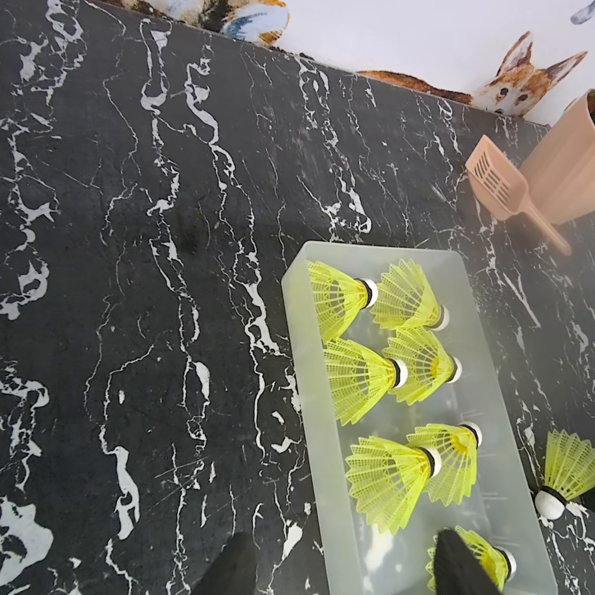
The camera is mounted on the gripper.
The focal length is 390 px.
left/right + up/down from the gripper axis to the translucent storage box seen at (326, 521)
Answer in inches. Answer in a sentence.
The gripper should go 0.6 inches to the left and 6.1 inches down.
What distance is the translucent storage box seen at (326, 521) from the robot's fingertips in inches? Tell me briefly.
approx 8.1 inches
